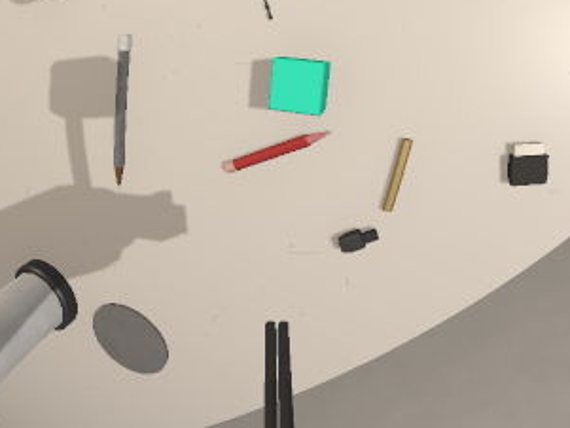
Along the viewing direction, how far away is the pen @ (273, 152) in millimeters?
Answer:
299
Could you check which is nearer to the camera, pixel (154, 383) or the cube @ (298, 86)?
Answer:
cube @ (298, 86)
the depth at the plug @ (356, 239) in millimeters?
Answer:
307
